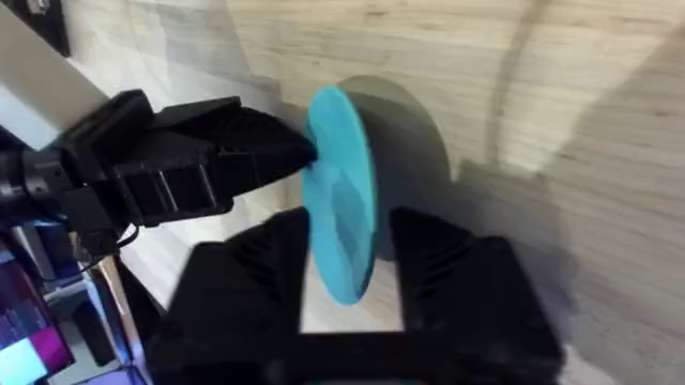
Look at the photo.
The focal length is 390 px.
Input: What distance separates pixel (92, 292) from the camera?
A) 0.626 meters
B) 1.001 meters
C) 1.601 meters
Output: C
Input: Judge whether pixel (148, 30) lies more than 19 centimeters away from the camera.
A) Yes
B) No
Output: A
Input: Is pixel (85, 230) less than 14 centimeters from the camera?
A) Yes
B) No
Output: B
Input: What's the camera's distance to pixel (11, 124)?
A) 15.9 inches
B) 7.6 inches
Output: B
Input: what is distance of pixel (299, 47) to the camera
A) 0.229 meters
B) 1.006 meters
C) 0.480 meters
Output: A
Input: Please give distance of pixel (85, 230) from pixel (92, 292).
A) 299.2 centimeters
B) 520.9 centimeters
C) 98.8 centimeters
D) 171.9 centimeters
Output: D
